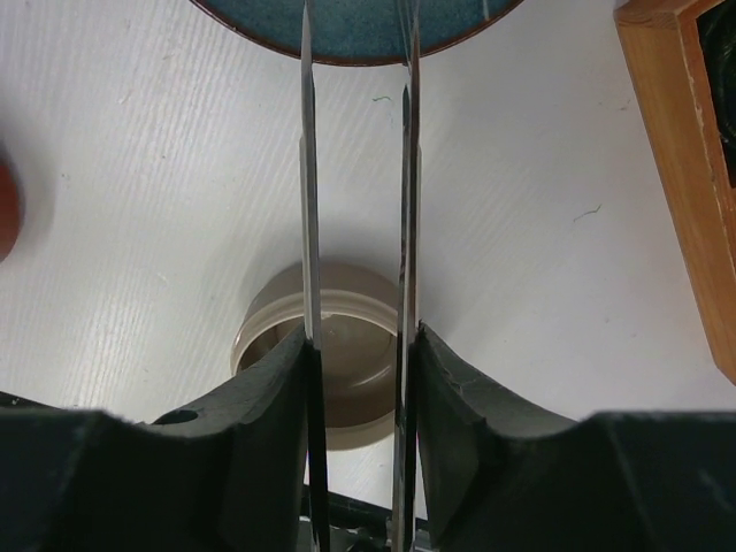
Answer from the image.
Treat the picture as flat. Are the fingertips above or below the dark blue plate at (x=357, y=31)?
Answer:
below
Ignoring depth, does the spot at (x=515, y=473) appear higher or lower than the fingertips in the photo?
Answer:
lower
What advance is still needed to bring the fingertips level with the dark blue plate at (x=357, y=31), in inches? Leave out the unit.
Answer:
4.8
